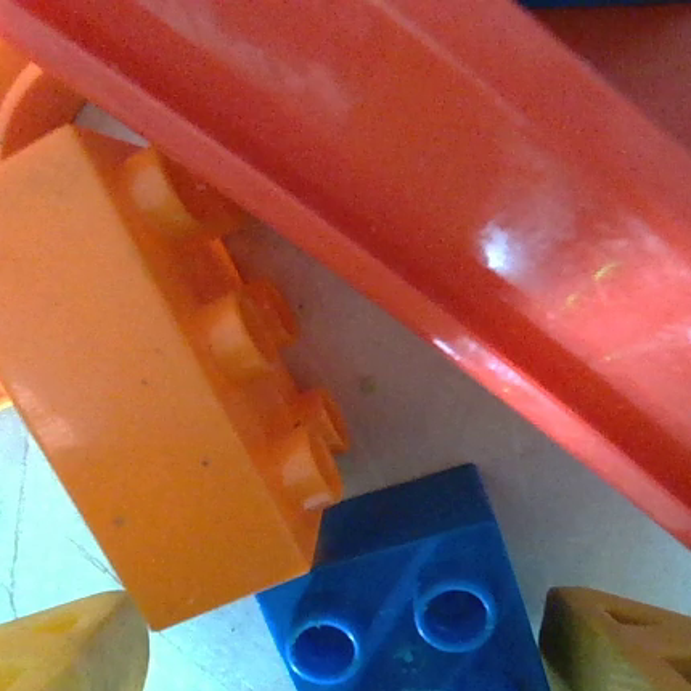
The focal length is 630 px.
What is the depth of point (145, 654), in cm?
9.3
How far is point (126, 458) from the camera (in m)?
0.062
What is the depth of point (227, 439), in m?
0.061
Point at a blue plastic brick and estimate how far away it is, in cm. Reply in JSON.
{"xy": [407, 646], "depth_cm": 7.8}
